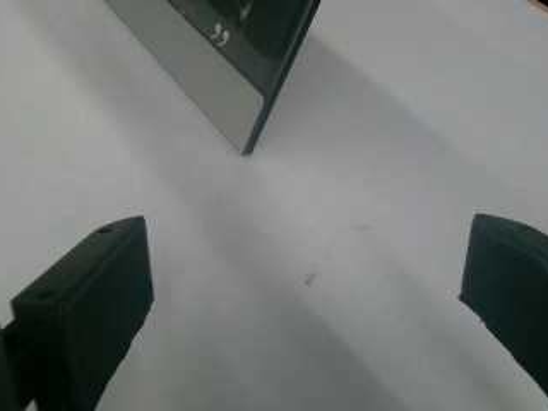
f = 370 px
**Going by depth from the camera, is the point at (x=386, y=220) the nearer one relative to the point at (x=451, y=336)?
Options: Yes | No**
No

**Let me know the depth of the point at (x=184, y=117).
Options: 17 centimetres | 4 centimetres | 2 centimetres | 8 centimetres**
17 centimetres

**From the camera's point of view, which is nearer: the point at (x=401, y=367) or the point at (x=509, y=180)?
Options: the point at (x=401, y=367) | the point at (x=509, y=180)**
the point at (x=401, y=367)

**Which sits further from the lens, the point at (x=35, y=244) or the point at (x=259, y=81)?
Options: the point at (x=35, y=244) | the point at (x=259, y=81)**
the point at (x=259, y=81)

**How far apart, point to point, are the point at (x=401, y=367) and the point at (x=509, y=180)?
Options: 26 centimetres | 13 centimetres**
13 centimetres

